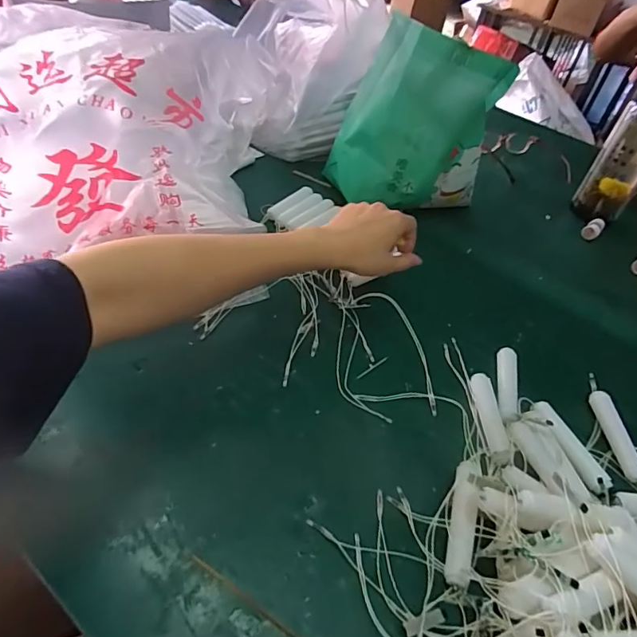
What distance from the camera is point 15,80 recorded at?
0.448 m

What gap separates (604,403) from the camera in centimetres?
46.0

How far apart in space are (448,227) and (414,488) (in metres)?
0.413

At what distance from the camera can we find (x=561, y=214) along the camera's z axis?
75.4 cm

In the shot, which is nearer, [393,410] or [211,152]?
[393,410]

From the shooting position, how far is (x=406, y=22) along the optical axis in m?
0.569

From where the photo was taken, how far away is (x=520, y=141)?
3.037ft

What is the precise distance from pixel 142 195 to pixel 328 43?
1.190 ft

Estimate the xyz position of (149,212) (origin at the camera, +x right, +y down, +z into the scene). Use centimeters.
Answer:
(-16.8, -10.6, 46.7)

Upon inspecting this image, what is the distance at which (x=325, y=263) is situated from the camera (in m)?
0.425

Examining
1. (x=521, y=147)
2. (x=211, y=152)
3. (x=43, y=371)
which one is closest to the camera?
(x=43, y=371)

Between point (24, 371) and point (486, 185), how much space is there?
0.742 m

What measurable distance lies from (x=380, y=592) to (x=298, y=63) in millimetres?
685

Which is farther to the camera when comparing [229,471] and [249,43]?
[249,43]

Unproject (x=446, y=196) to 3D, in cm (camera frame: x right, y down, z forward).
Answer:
(19.0, -18.1, 67.8)

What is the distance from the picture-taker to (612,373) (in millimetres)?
512

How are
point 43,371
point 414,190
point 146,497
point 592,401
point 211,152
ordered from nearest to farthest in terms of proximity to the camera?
point 43,371 → point 146,497 → point 592,401 → point 211,152 → point 414,190

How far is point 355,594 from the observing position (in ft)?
1.068

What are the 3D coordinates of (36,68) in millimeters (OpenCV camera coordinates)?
(-271, -241, 448)

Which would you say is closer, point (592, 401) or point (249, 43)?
point (592, 401)

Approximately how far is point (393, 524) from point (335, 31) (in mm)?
610

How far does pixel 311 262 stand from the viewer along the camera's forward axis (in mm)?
414

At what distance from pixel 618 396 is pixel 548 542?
0.250m
